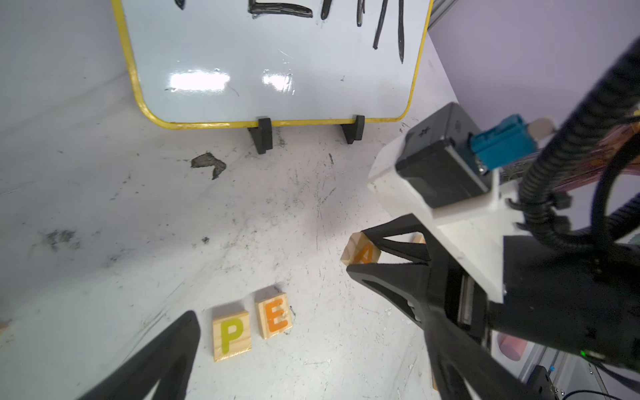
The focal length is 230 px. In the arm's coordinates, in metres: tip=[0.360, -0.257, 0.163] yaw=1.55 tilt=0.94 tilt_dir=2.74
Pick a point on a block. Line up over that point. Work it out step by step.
Block: at (232, 328)
Spot straight below the gripper: (246, 306)
Offset right in the picture: about -0.013 m
Offset up in the picture: about -0.014 m
Picture right, in the arm's axes = (cos(yaw), sin(yaw)) = (cos(1.55), sin(1.55)) = (0.021, 1.000)
Picture up, in the arm's axes = (-sin(yaw), cos(yaw)) = (-1.000, 0.021)
Move = offset right * picture right + offset up * picture up = -0.013 * (0.021, 1.000) + (-0.014) * (-1.000, 0.021) = (0.014, -0.013) m
New position = tip + move = (0.360, -0.257) + (0.014, -0.013) = (0.374, -0.270) m
Distance to move = sqrt(0.014^2 + (-0.013)^2) = 0.019 m
Lined up before the move (within 0.02 m)? 0.019 < 0.02, so yes
